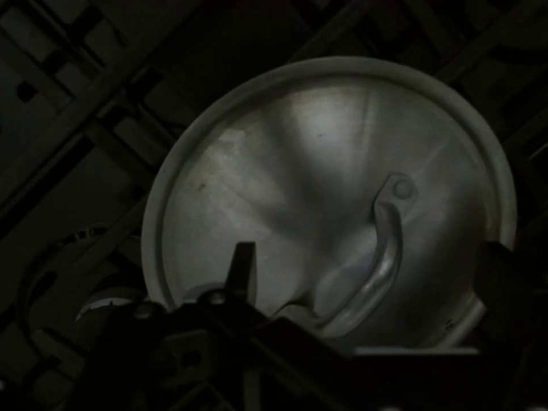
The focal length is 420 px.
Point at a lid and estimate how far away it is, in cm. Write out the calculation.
Location: (338, 166)
Endpoints: (164, 161), (513, 235)
Span in pixels = √((513 - 164)² + (235 - 161)²) = 357 px
Actual span ≈ 17.7 cm
Distance = focal length × actual span / span in pixels = 420 × 17.7 / 357 = 20.8 cm
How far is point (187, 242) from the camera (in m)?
0.215
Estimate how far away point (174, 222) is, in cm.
21.0
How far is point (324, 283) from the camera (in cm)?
22.0
